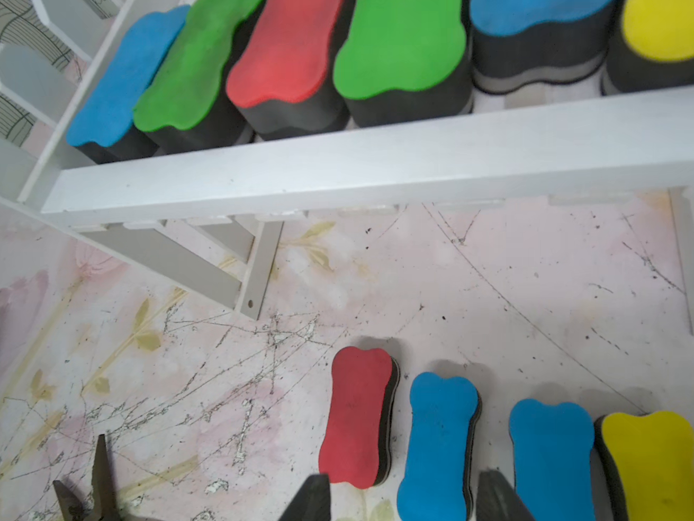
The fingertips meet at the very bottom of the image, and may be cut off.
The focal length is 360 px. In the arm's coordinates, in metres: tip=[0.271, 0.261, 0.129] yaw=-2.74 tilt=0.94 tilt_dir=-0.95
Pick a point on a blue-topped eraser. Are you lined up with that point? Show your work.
Blue-topped eraser: at (434, 492)
Spot straight below the gripper: (453, 482)
Error right in the image: about -0.010 m
Error up in the image: about -0.005 m
Image right, in the arm's axes = (cos(yaw), sin(yaw)) = (cos(-2.74), sin(-2.74)) = (-0.920, -0.391)
Image up, in the arm's axes = (-sin(yaw), cos(yaw)) = (0.391, -0.920)
Move = error right * image right + error up * image up = -0.010 * (-0.920, -0.391) + (-0.005) * (0.391, -0.920) = (0.007, 0.009) m
New position = tip + move = (0.271, 0.261) + (0.007, 0.009) = (0.278, 0.270) m
Distance to move = sqrt(0.007^2 + 0.009^2) = 0.011 m
Lined up (within 0.02 m)? 0.011 < 0.02, so yes
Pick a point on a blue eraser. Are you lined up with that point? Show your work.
Blue eraser: at (102, 121)
Spot straight below the gripper: (453, 482)
Error right in the image: about -0.108 m
Error up in the image: about 0.116 m
Image right, in the arm's axes = (cos(yaw), sin(yaw)) = (cos(-2.74), sin(-2.74)) = (-0.920, -0.391)
Image up, in the arm's axes = (-sin(yaw), cos(yaw)) = (0.391, -0.920)
Move = error right * image right + error up * image up = -0.108 * (-0.920, -0.391) + 0.116 * (0.391, -0.920) = (0.145, -0.064) m
New position = tip + move = (0.271, 0.261) + (0.145, -0.064) = (0.416, 0.197) m
Distance to move = sqrt(0.145^2 + (-0.064)^2) = 0.158 m
Lined up (within 0.02 m)? 0.158 >= 0.02, so no
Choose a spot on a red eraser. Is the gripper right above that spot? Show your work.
Red eraser: at (363, 371)
Spot straight below the gripper: (453, 482)
Error right in the image: about -0.051 m
Error up in the image: about 0.054 m
Image right, in the arm's axes = (cos(yaw), sin(yaw)) = (cos(-2.74), sin(-2.74)) = (-0.920, -0.391)
Image up, in the arm's axes = (-sin(yaw), cos(yaw)) = (0.391, -0.920)
Move = error right * image right + error up * image up = -0.051 * (-0.920, -0.391) + 0.054 * (0.391, -0.920) = (0.068, -0.030) m
New position = tip + move = (0.271, 0.261) + (0.068, -0.030) = (0.339, 0.231) m
Distance to move = sqrt(0.068^2 + (-0.030)^2) = 0.074 m
Lined up (within 0.02 m)? 0.074 >= 0.02, so no
